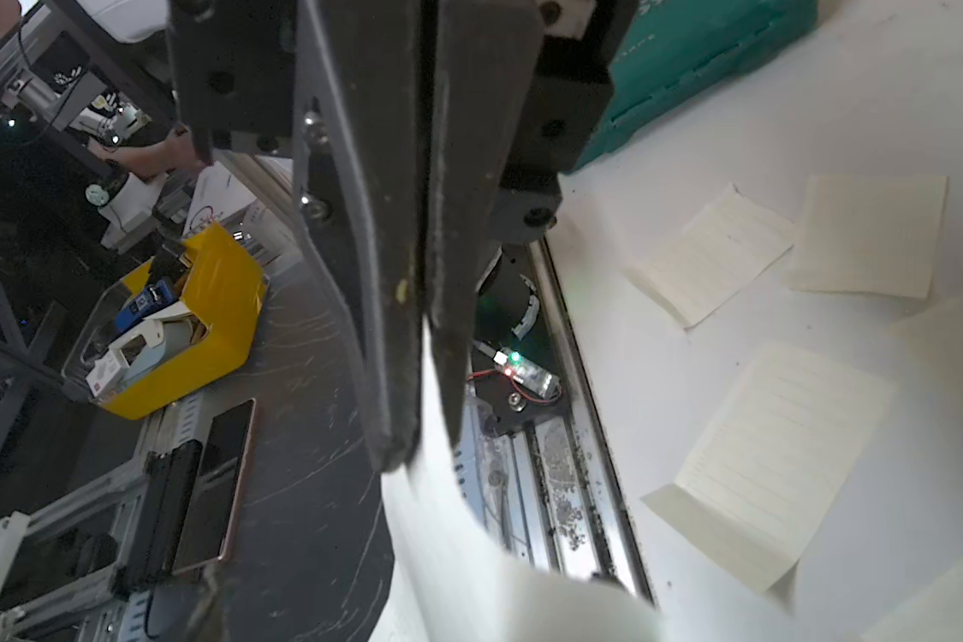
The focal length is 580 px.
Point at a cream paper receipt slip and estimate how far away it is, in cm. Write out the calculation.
Pixel: (747, 502)
Edge pixels: (702, 551), (849, 366)
Span in the image = √((849 − 702)² + (551 − 366)²) = 236 px
Real span ≈ 12.6 cm
Distance from the camera = focal length × real span ÷ span in the image = 580 × 12.6 ÷ 236 = 31.0 cm
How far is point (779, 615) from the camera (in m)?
0.28
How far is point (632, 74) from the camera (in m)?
0.50
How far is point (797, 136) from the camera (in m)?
0.42
